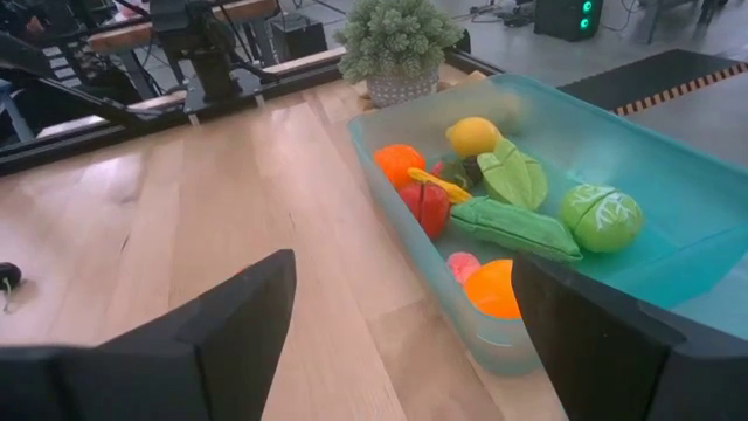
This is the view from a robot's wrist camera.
Suppose someone insists the lemon at column 473, row 135 is not closer to the camera than the orange fruit at column 486, row 287. Are they right or wrong? right
Suppose both were swapped for identical balls at the same spots. Which ball would appear tinier, the orange fruit at column 486, row 287 or the lemon at column 473, row 135? the lemon
